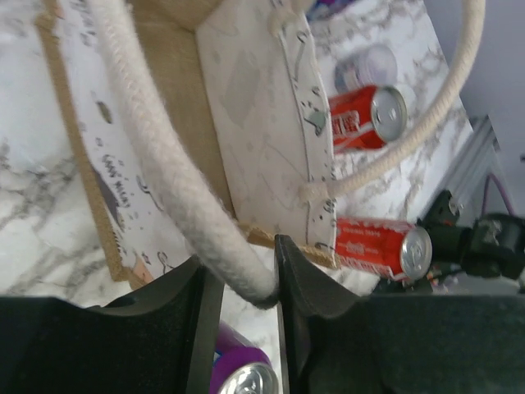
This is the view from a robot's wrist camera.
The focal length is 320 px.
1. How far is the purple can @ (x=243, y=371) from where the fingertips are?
127mm.
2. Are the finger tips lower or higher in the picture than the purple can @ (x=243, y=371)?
Higher.
